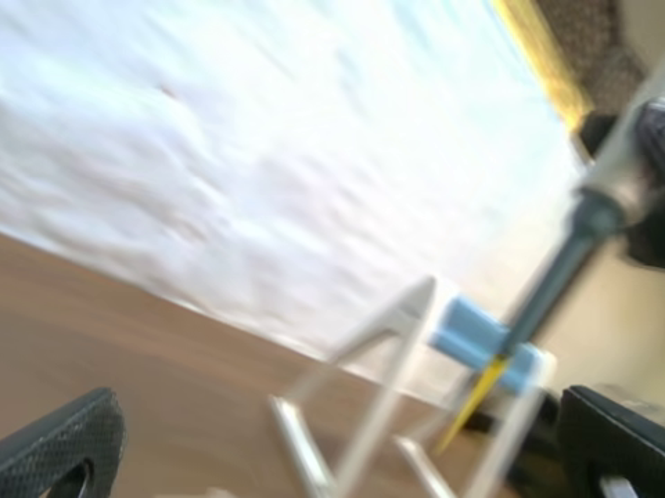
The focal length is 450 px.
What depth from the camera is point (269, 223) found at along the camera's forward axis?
703 mm

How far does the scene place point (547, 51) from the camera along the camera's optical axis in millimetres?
816

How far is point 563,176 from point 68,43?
93.3cm

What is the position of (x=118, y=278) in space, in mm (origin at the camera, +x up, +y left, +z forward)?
(-41, 298, 620)

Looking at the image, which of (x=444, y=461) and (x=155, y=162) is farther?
(x=444, y=461)

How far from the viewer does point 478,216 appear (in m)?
0.919

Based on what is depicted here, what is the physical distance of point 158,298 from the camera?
65.2 centimetres

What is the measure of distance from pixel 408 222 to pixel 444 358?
428 mm

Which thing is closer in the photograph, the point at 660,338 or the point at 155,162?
the point at 155,162

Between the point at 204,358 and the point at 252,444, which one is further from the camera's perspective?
the point at 204,358

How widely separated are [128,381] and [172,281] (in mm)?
224

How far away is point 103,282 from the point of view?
58.6 cm

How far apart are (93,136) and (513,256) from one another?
876mm

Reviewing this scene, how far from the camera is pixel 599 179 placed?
215 mm

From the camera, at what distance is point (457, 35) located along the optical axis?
71.5cm

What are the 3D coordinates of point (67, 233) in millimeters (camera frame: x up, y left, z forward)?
(20, 338, 566)

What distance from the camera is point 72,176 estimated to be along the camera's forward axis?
21.38 inches

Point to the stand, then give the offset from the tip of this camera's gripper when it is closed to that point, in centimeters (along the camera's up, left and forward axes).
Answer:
[470,339], offset (-7.6, -17.1, 46.1)
